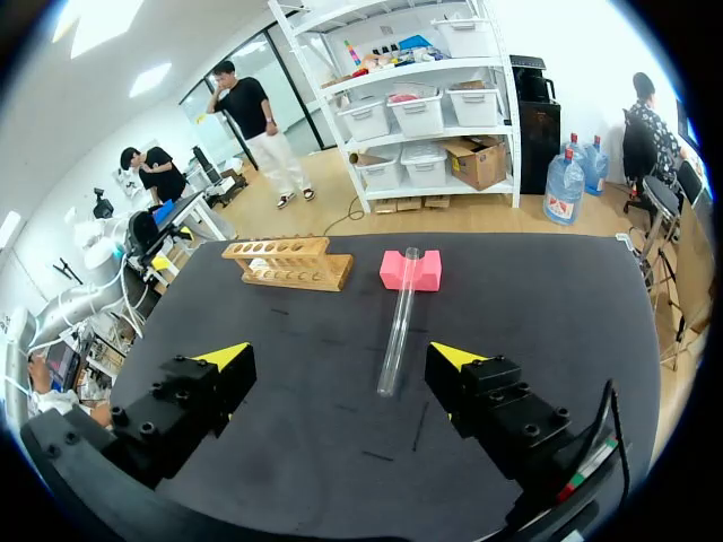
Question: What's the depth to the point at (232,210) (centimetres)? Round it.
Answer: The camera is 321 cm from the point at (232,210).

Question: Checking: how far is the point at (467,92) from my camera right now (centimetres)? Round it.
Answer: It's about 88 cm away.

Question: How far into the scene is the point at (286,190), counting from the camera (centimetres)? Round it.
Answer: Roughly 237 cm from the viewpoint.

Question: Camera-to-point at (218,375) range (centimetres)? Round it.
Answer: Somewhere near 7 cm.

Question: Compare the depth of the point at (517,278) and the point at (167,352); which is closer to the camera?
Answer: I'd say the point at (517,278).

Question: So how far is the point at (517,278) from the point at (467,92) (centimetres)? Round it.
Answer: Around 116 cm, point to point.

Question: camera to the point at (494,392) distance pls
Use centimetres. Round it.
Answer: About 6 cm from the camera.

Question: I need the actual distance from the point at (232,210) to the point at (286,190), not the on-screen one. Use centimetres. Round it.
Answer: roughly 137 cm

